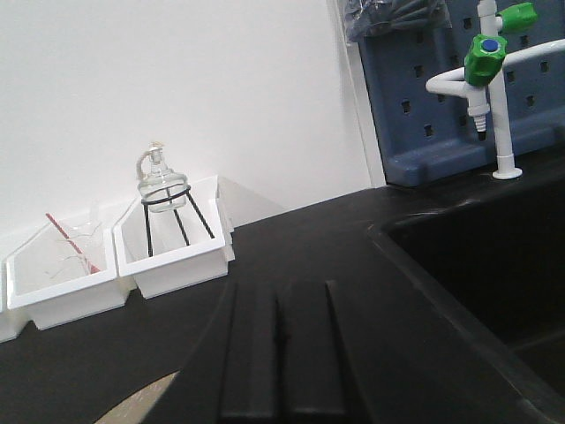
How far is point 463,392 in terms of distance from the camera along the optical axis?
1.126ft

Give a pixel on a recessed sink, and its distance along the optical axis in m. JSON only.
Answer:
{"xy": [494, 266], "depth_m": 0.706}

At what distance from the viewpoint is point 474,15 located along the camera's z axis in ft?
2.591

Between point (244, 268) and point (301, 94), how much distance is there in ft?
1.156

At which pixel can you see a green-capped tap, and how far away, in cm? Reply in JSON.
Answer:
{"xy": [484, 62], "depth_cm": 48.9}

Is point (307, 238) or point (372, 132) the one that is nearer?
point (307, 238)

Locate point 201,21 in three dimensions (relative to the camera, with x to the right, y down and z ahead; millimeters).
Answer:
(-141, -306, 766)

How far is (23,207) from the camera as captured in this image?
807mm

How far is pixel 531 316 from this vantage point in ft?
2.408

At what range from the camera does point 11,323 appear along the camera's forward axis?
63.6 cm

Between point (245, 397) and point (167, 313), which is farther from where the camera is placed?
point (167, 313)

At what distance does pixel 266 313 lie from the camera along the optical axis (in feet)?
0.313

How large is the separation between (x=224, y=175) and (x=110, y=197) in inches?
8.47

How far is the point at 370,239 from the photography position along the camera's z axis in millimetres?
645

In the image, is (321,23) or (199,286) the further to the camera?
(321,23)

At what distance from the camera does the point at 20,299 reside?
612 mm

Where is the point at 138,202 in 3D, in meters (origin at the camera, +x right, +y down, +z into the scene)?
(-0.255, 0.009, 0.772)

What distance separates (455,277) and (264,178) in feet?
1.251
